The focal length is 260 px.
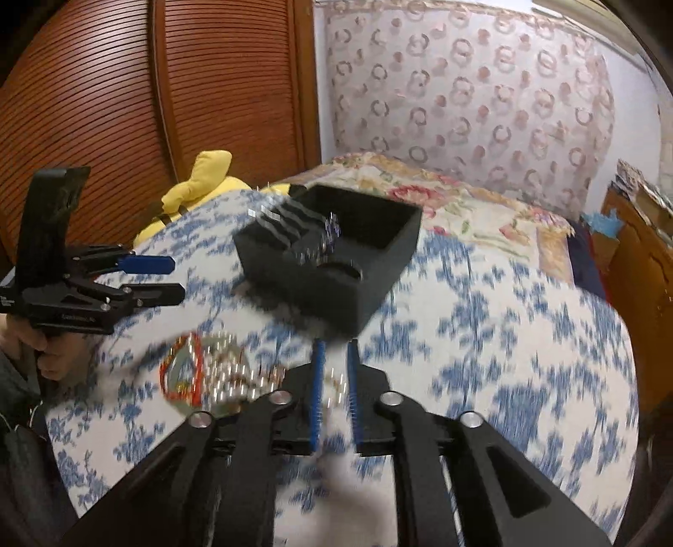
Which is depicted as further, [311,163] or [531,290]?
[311,163]

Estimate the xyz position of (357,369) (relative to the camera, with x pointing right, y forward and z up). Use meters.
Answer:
(0.009, 0.097, -0.033)

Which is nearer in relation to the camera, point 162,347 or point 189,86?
point 162,347

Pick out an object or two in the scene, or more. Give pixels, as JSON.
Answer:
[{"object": "slatted wooden door", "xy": [126, 93]}]

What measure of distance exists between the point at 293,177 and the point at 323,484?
1.182m

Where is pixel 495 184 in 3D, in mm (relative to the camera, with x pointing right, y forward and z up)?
(1216, 1598, 752)

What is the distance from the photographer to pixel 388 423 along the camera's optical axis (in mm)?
71

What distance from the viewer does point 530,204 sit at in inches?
58.98

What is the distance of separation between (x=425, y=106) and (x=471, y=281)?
1925 mm

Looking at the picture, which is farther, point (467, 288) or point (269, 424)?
point (467, 288)

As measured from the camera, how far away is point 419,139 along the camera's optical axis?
1.721 m

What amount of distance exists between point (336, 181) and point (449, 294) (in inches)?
39.38

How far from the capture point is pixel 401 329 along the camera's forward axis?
20.0 centimetres

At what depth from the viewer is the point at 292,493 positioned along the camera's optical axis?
0.113 metres

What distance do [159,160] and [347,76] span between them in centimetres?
174.9

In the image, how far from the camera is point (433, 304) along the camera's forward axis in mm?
217

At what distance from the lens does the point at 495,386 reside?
15.3 centimetres

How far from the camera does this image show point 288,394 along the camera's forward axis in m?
0.078
